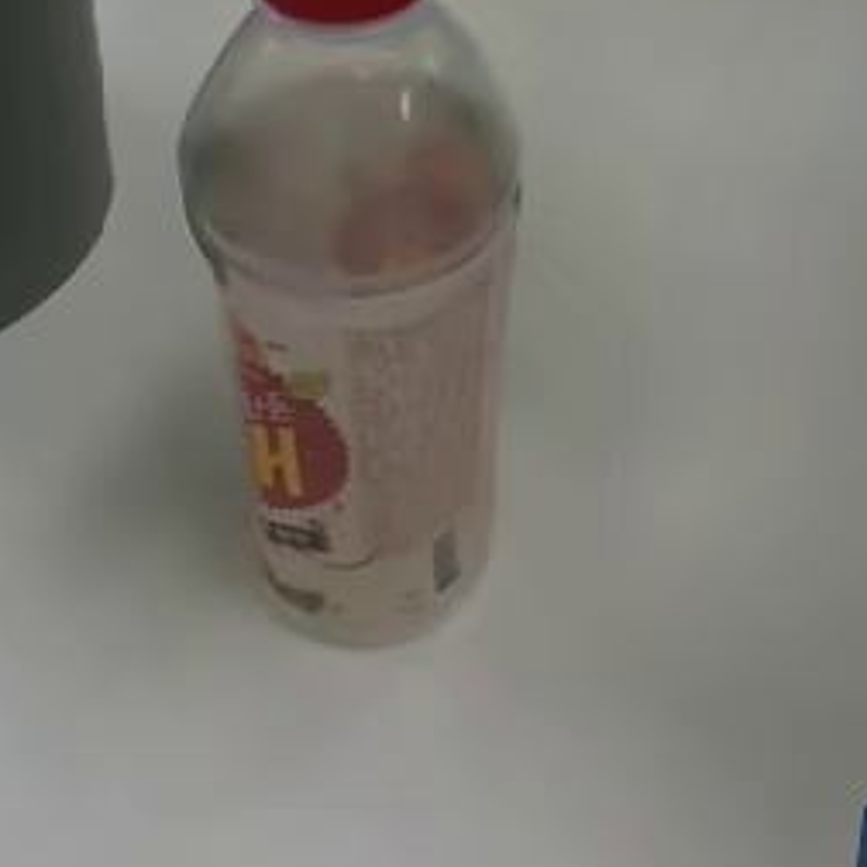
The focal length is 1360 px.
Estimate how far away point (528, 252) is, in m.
0.448
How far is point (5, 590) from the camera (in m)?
0.380
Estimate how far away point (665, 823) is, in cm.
33.6
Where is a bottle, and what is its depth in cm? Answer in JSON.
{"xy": [352, 187], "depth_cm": 24.2}
